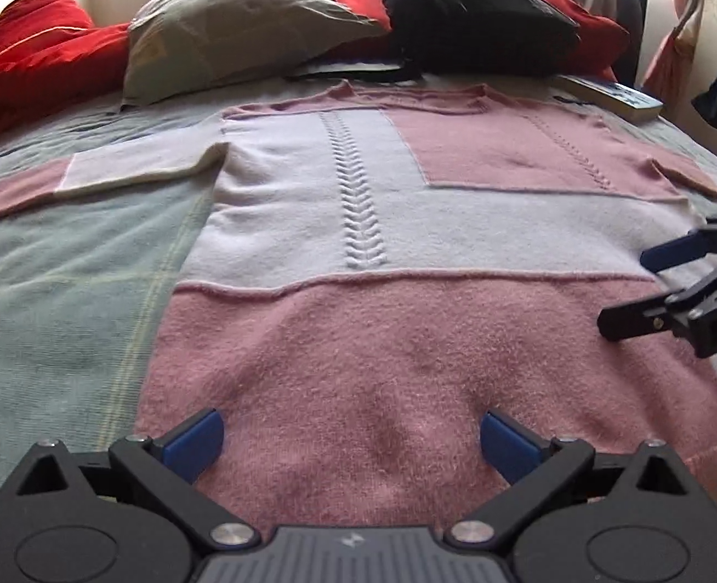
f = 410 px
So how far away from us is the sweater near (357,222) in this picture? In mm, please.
Approximately 250 millimeters.

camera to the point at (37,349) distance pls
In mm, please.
The depth is 171 millimeters.

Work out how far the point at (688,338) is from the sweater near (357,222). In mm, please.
Roughly 193 millimeters in a straight line.

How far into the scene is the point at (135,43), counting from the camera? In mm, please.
The point at (135,43) sits about 586 millimeters away.

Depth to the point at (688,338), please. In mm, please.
The camera is 126 millimeters from the point at (688,338).

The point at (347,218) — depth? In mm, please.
255 millimeters from the camera.

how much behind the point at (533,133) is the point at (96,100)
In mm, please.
Estimated 219 millimeters.

